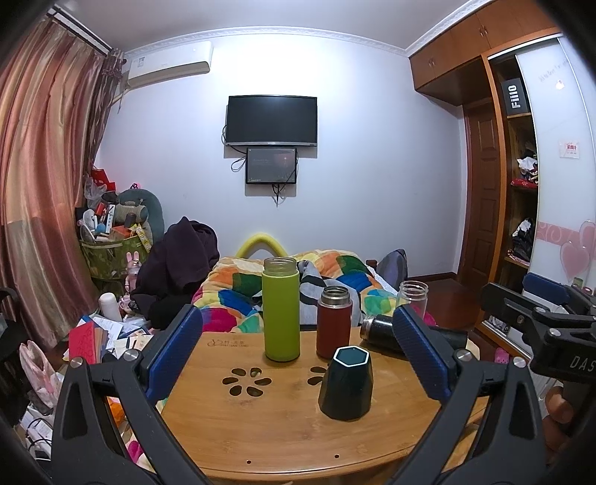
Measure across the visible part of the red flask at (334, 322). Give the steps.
True span ~ 6.0 cm
Opposite edges: (316, 322), (351, 323)
Span in pixels = sqrt((351 - 316)**2 + (323 - 322)**2) = 35 px
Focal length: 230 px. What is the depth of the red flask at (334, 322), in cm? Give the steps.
Distance from the camera = focal length * true span / span in pixels = 230 * 6.0 / 35 = 39.4 cm
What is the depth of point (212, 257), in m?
1.101
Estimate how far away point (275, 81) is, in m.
1.650
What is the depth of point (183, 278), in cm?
91.9
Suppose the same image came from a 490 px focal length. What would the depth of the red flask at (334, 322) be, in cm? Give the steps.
Distance from the camera = focal length * true span / span in pixels = 490 * 6.0 / 35 = 84.0 cm
